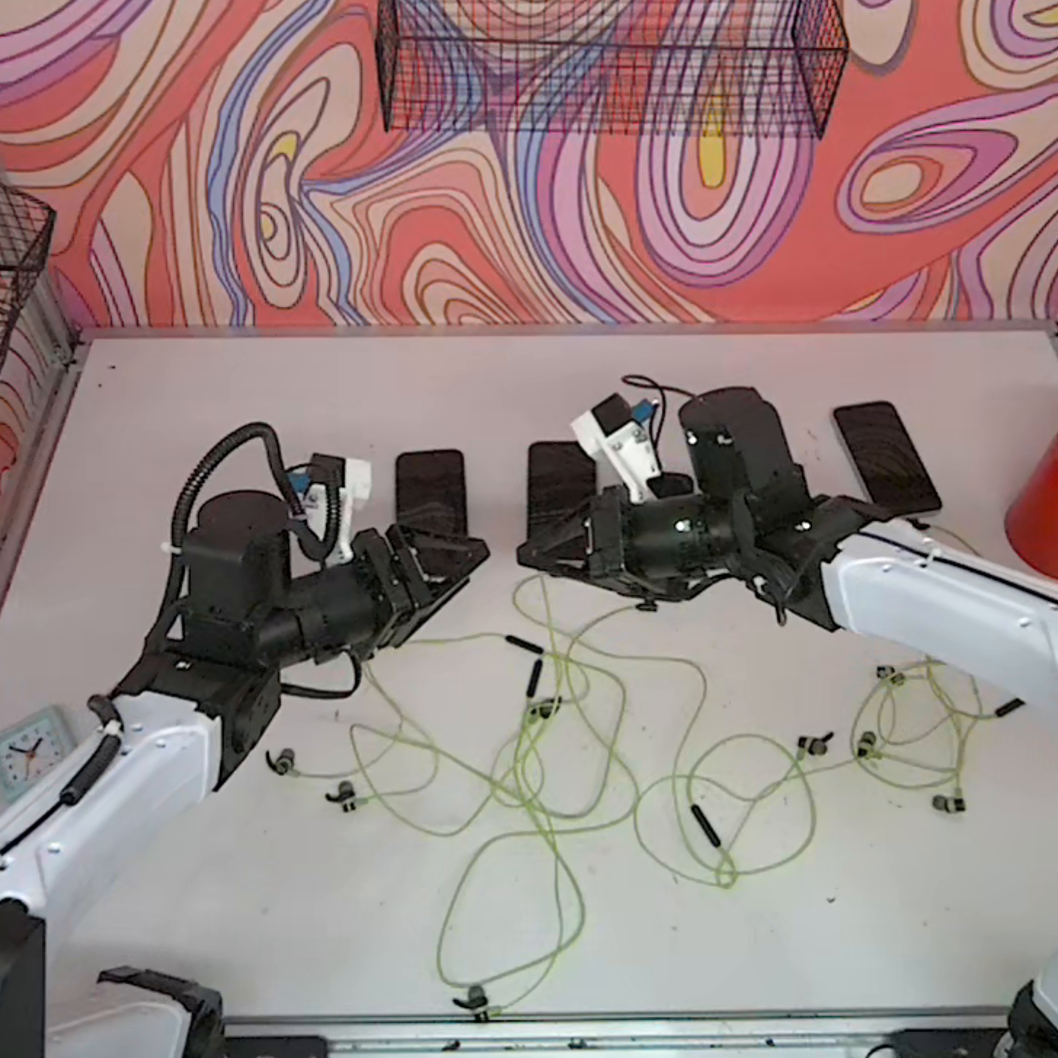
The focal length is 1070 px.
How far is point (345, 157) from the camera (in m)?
1.094
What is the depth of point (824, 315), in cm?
125.8
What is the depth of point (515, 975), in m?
0.809
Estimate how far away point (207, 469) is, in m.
0.644
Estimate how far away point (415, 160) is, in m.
1.100
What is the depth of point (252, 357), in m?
1.250
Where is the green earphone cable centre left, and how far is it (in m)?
(499, 1001), 0.796 m
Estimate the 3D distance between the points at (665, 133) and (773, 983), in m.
0.776
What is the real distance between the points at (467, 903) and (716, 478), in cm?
39.6
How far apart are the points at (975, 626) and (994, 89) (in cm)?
69.4
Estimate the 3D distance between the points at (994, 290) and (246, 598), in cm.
96.8
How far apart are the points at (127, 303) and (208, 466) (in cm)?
67.5
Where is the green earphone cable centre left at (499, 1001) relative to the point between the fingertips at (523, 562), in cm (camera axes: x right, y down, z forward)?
-1.7, 32.3, -3.7
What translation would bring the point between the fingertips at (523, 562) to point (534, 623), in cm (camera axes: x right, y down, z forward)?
1.1, 7.3, 14.3
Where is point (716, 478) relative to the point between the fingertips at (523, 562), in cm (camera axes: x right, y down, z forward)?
13.2, -7.0, -10.6
